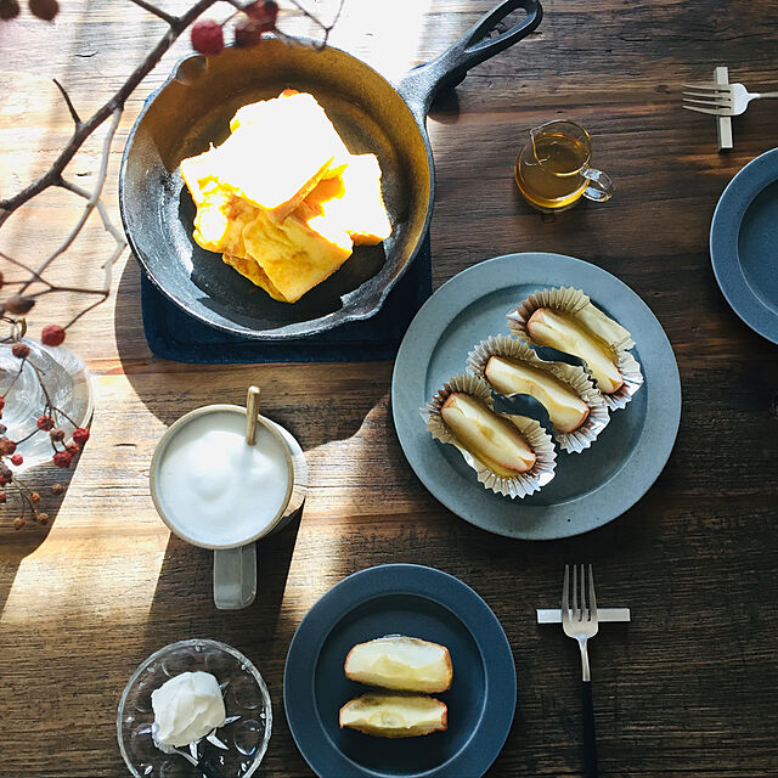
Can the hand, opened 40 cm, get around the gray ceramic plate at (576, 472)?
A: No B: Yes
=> B
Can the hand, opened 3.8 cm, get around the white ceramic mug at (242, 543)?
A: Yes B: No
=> B
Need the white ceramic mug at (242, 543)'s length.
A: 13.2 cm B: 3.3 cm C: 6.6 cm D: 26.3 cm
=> A
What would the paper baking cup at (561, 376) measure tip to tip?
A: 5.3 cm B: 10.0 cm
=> B
